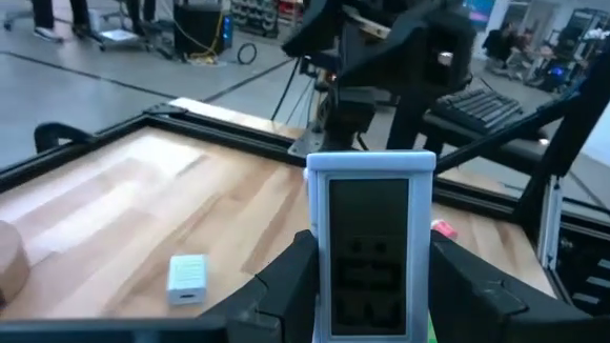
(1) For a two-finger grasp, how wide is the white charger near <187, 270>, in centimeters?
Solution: Close to 3.6cm.
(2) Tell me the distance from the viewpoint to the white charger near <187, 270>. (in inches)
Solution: Maybe 13.6in.
